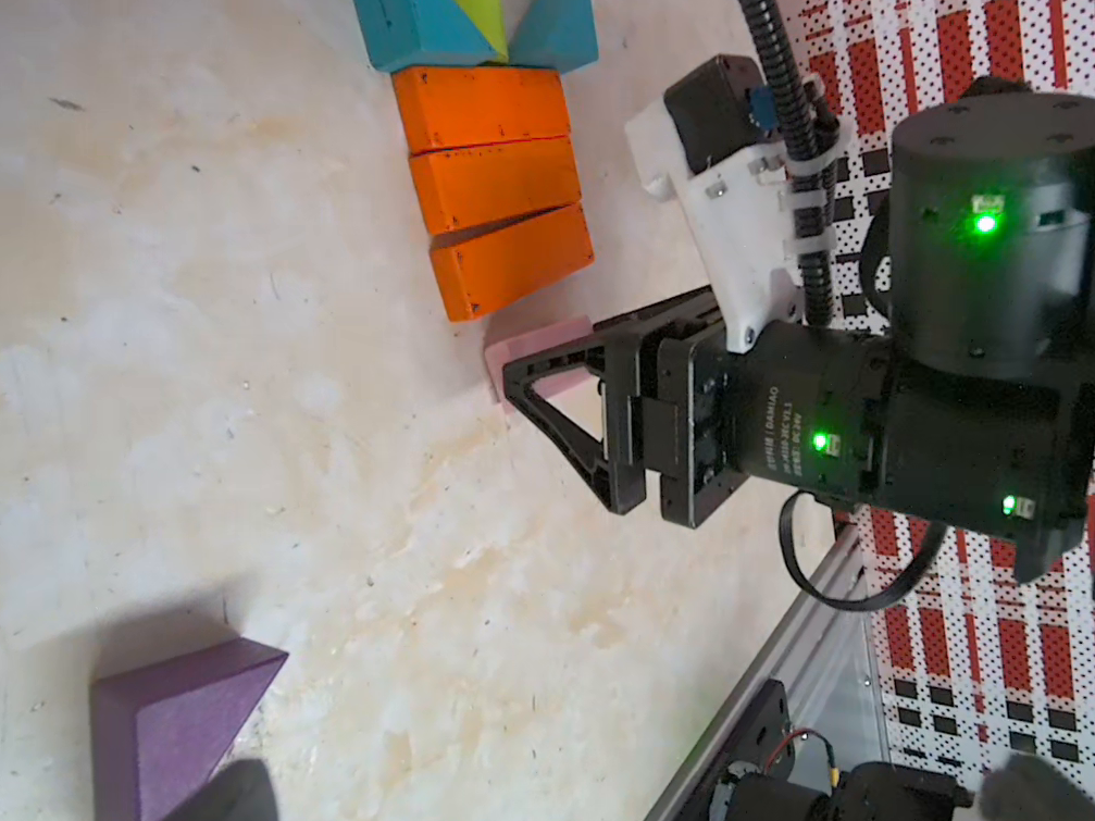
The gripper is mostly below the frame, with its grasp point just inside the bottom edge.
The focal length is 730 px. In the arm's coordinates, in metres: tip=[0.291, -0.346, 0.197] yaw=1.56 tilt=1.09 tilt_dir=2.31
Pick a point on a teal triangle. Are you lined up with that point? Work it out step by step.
Teal triangle: at (412, 21)
Where the gripper would land if lowered vertically: (87, 657)
Gap right in the image ≈ 0.064 m
Gap up in the image ≈ 0.198 m
Image right, in the arm's axes = (cos(yaw), sin(yaw)) = (cos(1.56), sin(1.56)) = (0.011, 1.000)
Image up, in the arm's axes = (-sin(yaw), cos(yaw)) = (-1.000, 0.011)
Move = gap right · image right + gap up · image up = 0.064 · (0.011, 1.000) + 0.198 · (-1.000, 0.011) = (-0.197, 0.066) m
Goal = tip + move = (0.291, -0.346) + (-0.197, 0.066) = (0.094, -0.280) m
Length of the move = √((-0.197)² + 0.066²) = 0.208 m
Lined up (within 0.02 m)? 0.208 ≥ 0.02, so no
